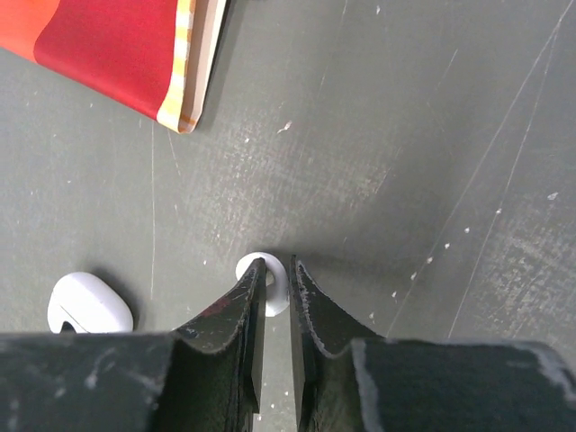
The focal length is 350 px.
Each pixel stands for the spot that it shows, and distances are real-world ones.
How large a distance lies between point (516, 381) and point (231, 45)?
157 millimetres

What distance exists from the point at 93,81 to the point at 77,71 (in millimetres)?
12

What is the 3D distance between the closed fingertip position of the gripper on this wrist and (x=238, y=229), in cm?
3.0

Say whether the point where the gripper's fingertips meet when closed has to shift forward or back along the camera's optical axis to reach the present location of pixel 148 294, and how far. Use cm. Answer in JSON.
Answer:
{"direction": "forward", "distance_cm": 4.7}

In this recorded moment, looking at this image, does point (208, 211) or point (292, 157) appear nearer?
point (292, 157)

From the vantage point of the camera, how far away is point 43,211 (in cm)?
22.3

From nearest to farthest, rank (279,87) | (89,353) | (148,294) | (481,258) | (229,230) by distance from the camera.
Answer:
(89,353)
(481,258)
(279,87)
(229,230)
(148,294)

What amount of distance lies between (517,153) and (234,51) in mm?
117

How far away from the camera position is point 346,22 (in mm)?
131

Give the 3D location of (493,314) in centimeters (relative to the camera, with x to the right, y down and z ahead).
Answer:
(7.4, 3.5, 12.6)

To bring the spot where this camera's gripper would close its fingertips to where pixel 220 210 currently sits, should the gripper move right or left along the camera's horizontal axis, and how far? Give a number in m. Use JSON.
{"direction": "left", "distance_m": 0.028}

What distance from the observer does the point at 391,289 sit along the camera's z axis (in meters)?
0.140

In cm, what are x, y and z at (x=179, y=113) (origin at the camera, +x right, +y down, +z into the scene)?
(-4.7, -4.5, 15.2)

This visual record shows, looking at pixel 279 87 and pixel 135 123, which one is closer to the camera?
pixel 279 87

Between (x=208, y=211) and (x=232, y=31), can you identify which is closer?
(x=232, y=31)

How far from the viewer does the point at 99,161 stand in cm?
19.6

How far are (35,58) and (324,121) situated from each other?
164 millimetres

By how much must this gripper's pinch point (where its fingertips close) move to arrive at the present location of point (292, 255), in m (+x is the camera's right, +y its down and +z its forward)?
(0.006, -0.004, 0.006)

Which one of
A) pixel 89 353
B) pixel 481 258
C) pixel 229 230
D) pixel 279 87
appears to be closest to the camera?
pixel 89 353

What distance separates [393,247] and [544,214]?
0.050m

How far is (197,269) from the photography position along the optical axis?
17.9 centimetres

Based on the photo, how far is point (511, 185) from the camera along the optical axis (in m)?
0.118

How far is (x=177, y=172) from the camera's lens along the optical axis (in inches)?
6.86

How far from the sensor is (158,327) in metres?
0.196

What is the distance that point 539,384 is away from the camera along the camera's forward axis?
3.1 centimetres

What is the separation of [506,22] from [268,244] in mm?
119

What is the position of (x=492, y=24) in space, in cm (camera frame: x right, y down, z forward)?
(6.7, -6.3, 11.3)
